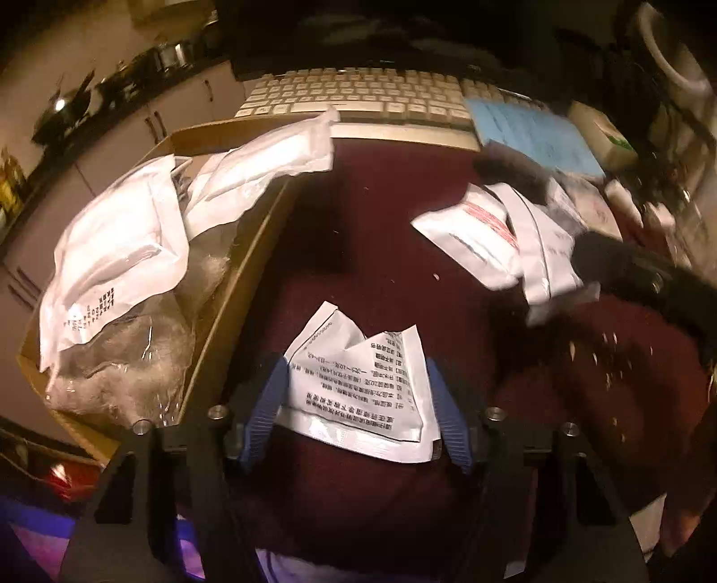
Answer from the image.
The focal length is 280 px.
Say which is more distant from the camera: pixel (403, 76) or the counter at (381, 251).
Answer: pixel (403, 76)
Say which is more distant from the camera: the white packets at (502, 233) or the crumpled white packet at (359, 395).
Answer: white packets
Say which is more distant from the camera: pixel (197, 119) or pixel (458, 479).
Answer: pixel (197, 119)
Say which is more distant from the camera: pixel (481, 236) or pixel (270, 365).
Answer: pixel (481, 236)
